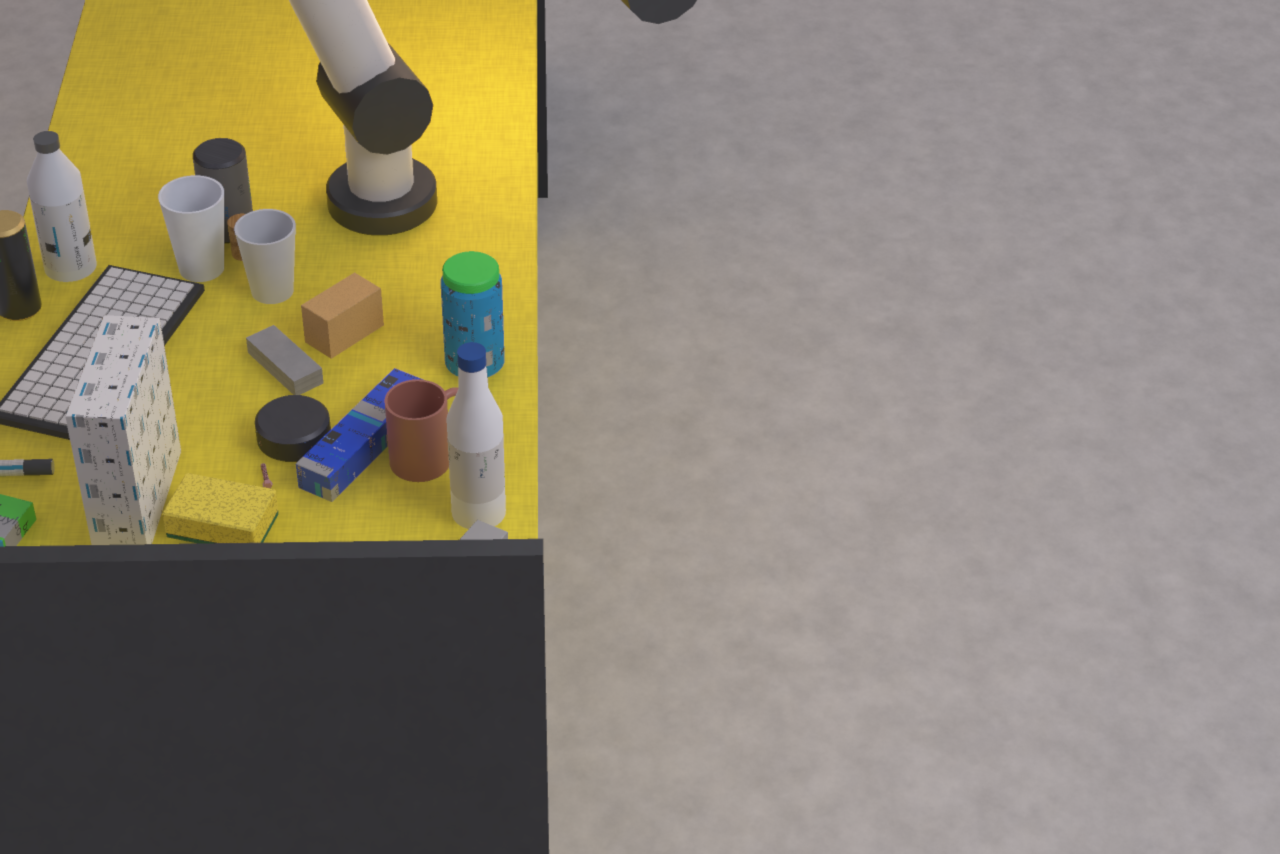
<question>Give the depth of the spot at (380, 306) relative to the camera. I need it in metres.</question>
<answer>2.73</answer>
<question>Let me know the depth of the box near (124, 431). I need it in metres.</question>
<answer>2.33</answer>
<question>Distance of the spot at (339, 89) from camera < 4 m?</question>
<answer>Yes</answer>
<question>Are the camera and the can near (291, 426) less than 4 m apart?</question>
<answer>Yes</answer>
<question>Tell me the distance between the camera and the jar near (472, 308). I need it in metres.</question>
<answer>2.60</answer>
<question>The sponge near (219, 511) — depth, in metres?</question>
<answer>2.45</answer>
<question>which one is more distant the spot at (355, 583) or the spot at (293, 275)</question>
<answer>spot at (293, 275)</answer>
